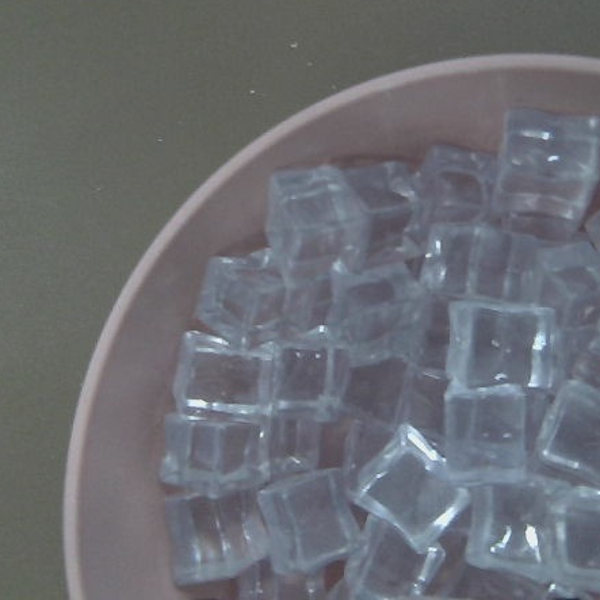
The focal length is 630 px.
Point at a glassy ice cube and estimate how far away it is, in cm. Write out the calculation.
Position in the image: (406, 488)
Opposite edges: (376, 457), (449, 521)
Apparent span = sqrt((449 - 376)^2 + (521 - 457)^2) = 97 px
True span: about 2.6 cm
Distance = focal length * true span / apparent span = 630 * 2.6 / 97 = 16.9 cm
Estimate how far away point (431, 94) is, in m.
0.15
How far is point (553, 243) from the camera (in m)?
0.17
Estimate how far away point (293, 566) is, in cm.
17.6
